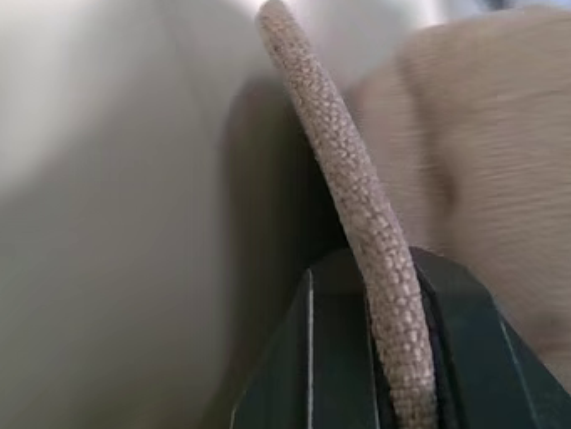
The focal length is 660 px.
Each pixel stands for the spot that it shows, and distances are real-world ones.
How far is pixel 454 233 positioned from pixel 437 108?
0.087 feet

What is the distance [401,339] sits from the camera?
0.07m

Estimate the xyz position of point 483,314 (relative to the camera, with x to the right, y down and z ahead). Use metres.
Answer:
(0.021, 0.010, 0.069)

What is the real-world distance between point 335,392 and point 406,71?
0.08 metres

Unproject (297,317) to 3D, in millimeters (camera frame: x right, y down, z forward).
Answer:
(1, 11, 69)

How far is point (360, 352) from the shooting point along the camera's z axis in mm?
66

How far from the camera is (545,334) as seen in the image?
3.57 inches

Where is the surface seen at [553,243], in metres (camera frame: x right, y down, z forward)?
(0.039, 0.004, 0.097)

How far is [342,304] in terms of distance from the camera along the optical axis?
0.230 feet

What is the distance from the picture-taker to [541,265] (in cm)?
9.6

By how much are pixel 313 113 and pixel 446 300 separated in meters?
0.03

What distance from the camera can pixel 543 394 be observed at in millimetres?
61

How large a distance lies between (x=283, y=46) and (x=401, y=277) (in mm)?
37

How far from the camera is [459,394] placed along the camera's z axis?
0.198ft

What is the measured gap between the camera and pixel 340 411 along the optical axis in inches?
2.40

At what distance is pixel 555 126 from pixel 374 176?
44 millimetres

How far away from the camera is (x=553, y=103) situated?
10.9cm
